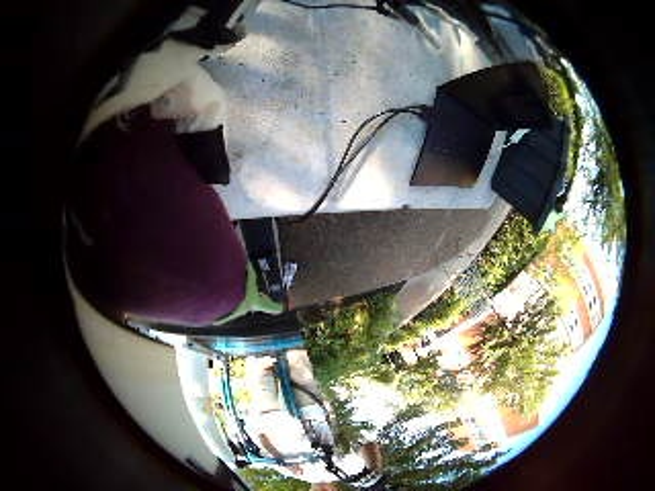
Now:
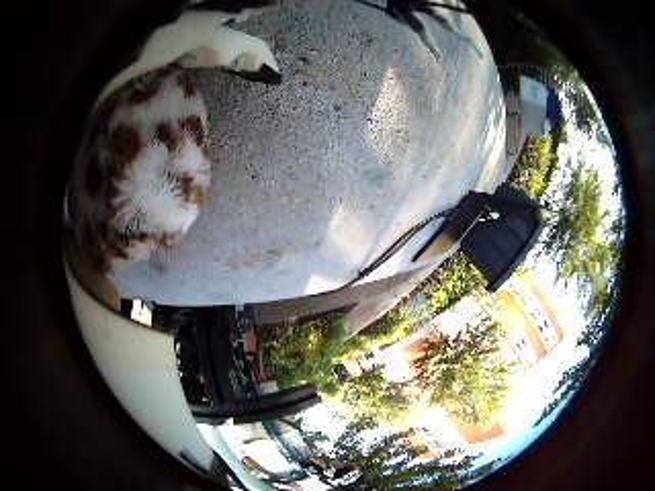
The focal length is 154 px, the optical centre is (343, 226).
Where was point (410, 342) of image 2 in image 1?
[467, 327]
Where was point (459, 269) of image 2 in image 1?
[513, 239]
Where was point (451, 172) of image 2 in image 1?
[382, 65]
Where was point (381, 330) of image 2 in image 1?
[436, 314]
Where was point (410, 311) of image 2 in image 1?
[465, 292]
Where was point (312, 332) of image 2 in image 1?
[358, 313]
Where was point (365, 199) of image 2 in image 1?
[285, 100]
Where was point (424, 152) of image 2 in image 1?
[322, 55]
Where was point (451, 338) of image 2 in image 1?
[508, 320]
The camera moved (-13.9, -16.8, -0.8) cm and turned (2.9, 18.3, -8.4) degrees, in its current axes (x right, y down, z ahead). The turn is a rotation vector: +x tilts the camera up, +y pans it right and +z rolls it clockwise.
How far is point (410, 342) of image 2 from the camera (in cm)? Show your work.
Match in image 1: (467, 327)
Lens distortion: too large to triangulate
Depth by eye ≈ 397.6 cm
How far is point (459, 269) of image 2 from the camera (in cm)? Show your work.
Match in image 1: (513, 239)
Lens distortion: too large to triangulate
Depth by eye ≈ 324.8 cm
